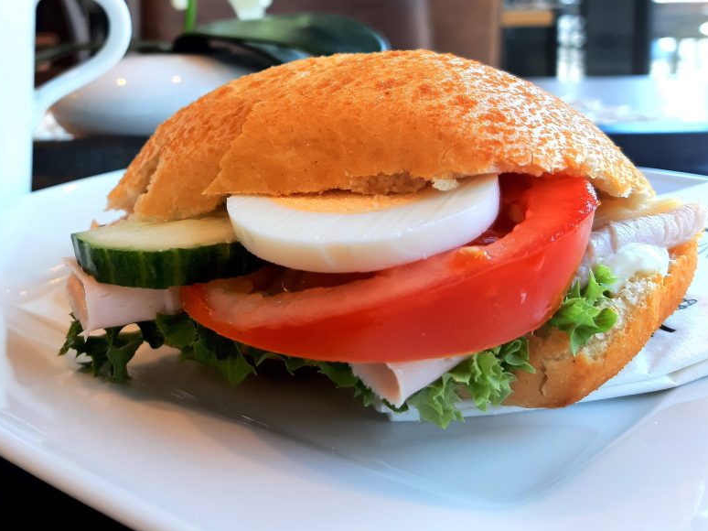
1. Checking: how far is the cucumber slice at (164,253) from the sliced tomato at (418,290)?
About 0.051 m.
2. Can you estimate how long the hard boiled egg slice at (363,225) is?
About 0.050 m.
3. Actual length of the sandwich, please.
About 0.125 m.
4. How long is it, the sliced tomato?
About 0.074 m.
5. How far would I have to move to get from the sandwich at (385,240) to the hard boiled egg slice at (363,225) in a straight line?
About 0.006 m.
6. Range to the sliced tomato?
About 0.223 m.
